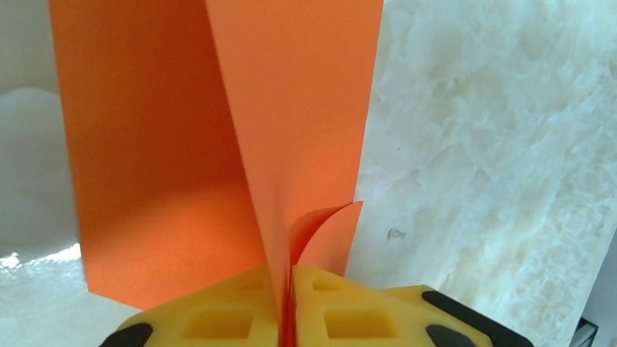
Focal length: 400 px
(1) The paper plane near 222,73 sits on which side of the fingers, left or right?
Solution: Left.
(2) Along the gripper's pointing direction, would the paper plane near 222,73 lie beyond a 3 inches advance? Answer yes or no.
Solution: No.
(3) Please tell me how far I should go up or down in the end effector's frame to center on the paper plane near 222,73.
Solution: 1.6 inches up.
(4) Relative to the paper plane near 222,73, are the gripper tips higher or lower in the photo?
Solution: Lower.
